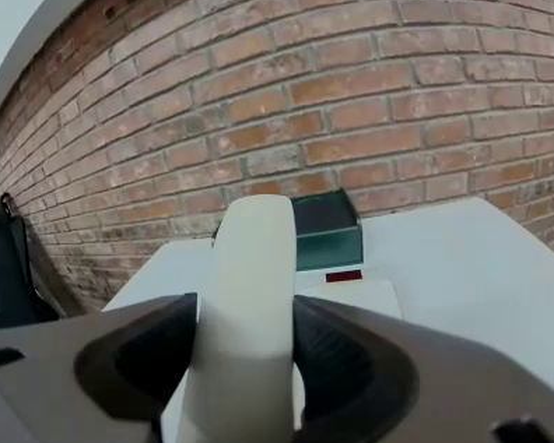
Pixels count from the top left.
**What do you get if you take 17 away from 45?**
It's 28.

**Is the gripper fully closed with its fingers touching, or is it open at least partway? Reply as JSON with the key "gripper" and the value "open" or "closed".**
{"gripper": "open"}

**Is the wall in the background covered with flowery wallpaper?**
No, the wall is made of bare bricks.

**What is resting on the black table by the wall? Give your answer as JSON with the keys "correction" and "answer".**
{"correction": "The table is white, not black.", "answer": "A dark green box-like object is on it."}

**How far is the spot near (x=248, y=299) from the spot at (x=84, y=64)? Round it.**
Best guess: 70 cm.

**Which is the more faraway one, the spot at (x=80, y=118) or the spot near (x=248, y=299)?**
That would be the spot at (x=80, y=118).

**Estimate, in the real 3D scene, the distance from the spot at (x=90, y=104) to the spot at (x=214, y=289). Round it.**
Around 64 cm.

